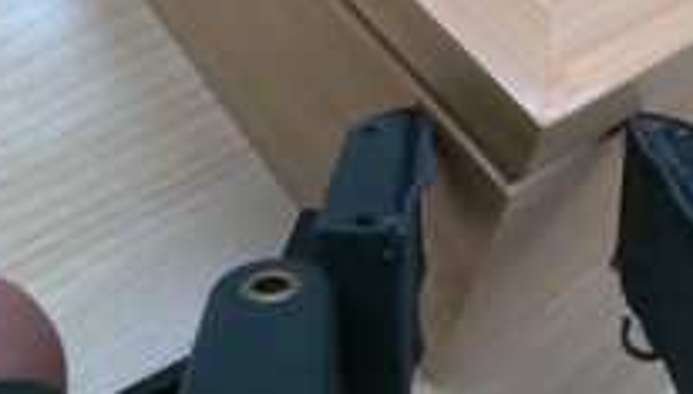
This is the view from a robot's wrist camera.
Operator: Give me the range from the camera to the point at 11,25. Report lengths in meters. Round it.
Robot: 0.21 meters.
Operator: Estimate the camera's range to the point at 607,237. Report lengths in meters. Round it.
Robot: 0.15 meters.
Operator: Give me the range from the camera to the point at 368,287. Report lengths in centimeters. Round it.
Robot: 7 centimeters.
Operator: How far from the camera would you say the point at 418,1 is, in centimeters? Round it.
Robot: 9 centimeters.
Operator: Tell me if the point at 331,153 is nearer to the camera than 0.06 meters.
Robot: No.
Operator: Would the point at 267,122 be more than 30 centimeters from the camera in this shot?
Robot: No.
